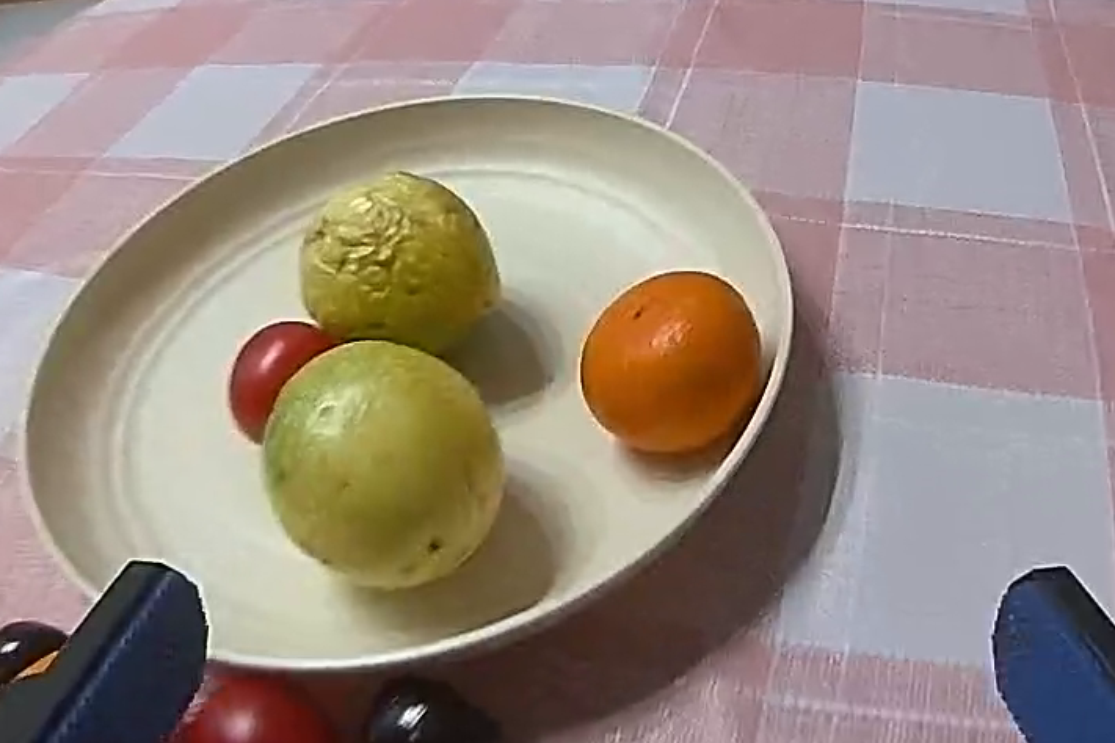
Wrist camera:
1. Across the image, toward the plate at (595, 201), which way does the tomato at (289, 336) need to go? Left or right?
Right.
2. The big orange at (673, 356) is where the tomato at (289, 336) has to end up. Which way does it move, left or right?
Right.
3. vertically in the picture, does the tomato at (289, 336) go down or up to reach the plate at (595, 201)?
Up.
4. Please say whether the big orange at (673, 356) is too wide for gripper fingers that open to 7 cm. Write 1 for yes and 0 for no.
0
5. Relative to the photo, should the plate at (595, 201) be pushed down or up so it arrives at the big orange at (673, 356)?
Down.
